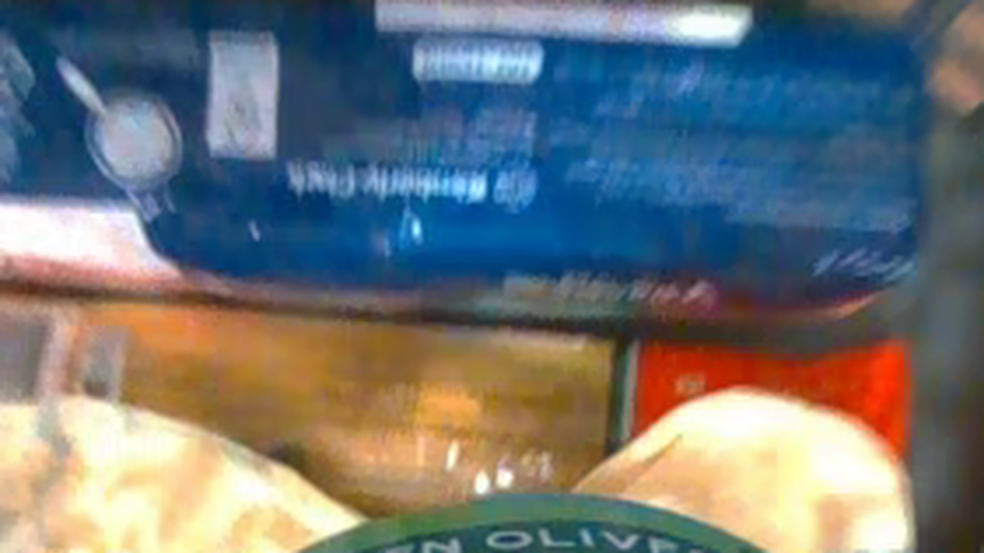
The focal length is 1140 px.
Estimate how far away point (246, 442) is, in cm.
26.7
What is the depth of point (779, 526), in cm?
25.1
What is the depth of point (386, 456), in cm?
26.6
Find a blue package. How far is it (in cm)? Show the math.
Location: (590, 152)
Opposite edges: (270, 293), (283, 3)
Size in the image = sqrt((283 - 270)^2 + (293 - 3)^2) = 290 px
Actual size ≈ 6.0 cm
Depth = focal length * actual size / size in the image = 1140 * 6.0 / 290 = 23.6 cm
